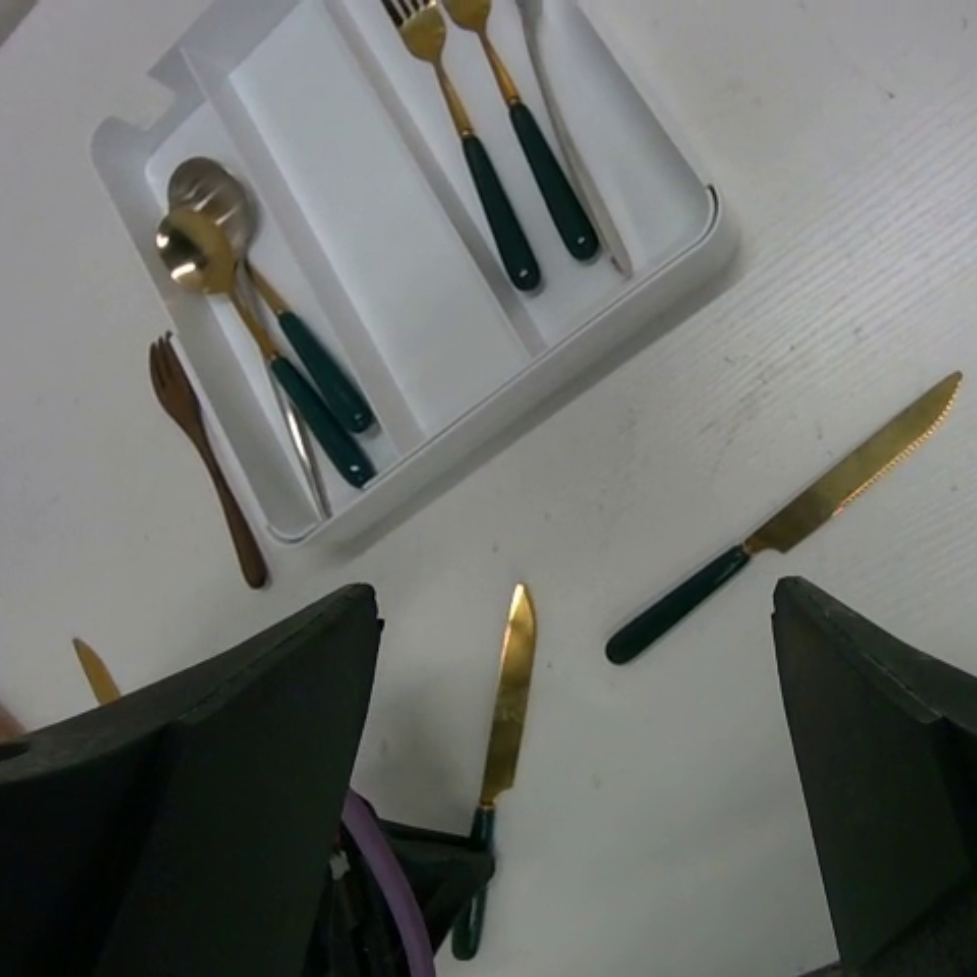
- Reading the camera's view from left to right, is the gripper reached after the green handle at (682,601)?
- no
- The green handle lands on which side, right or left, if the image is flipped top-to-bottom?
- right
